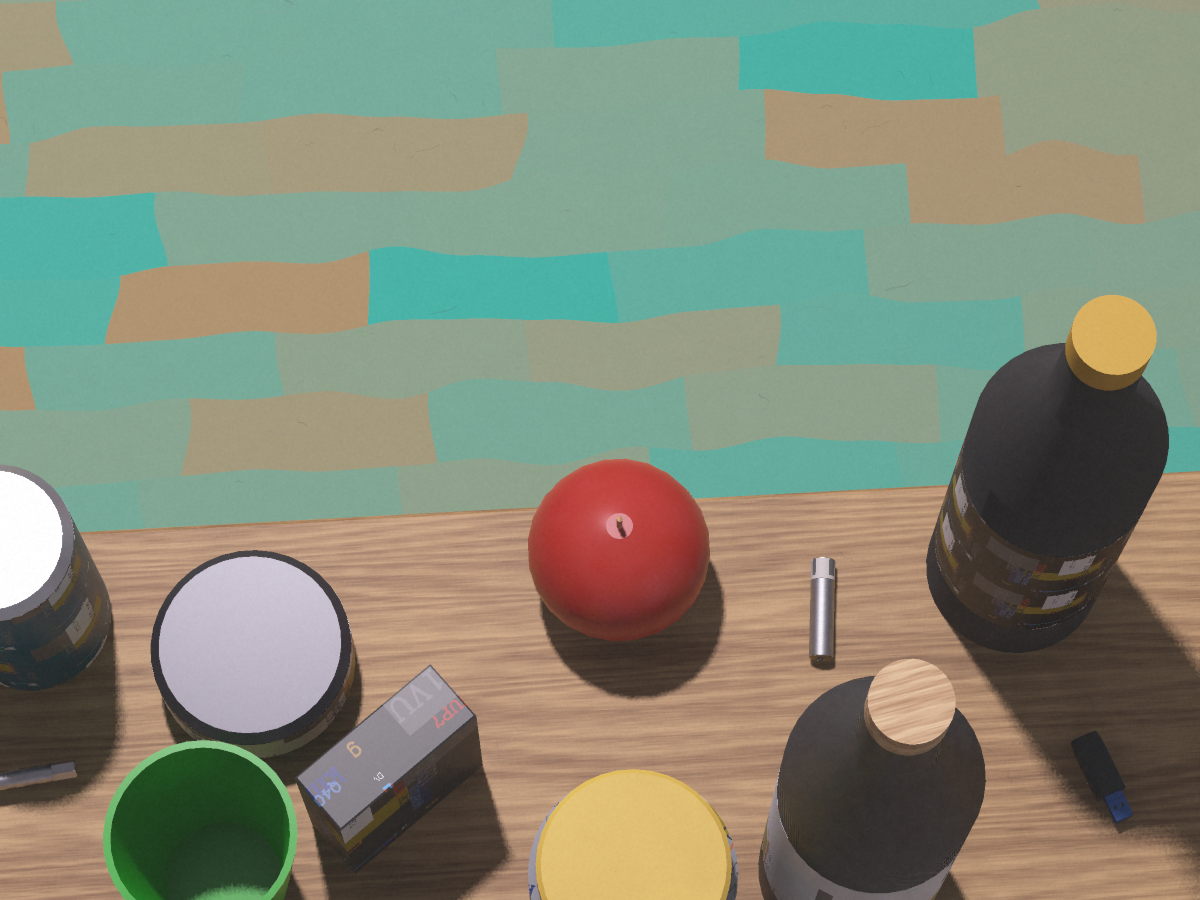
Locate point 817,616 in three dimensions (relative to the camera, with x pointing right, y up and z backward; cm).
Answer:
(9.4, -7.2, -147.8)

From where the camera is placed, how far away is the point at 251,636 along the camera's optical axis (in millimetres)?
1449

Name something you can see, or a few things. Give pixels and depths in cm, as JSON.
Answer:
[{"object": "battery", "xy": [822, 609], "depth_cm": 147.9}, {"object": "bottle", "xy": [873, 791], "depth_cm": 122.9}]

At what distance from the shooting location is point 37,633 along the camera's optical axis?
1.396m

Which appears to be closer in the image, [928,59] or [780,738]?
[780,738]

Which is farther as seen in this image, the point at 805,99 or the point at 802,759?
the point at 805,99

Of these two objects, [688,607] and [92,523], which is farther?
[92,523]

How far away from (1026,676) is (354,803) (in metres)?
0.307

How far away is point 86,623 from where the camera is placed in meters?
1.435

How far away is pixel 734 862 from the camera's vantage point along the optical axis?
1.340 meters

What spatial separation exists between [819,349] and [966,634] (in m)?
0.807

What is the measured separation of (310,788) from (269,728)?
72 mm

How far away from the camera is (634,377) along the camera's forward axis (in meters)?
2.269

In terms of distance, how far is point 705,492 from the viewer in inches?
88.37

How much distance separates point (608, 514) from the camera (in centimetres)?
142.8

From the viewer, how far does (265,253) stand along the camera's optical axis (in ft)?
7.529

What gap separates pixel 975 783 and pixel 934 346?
1032mm

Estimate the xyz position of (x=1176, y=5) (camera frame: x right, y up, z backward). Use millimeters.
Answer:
(395, 305, -2353)
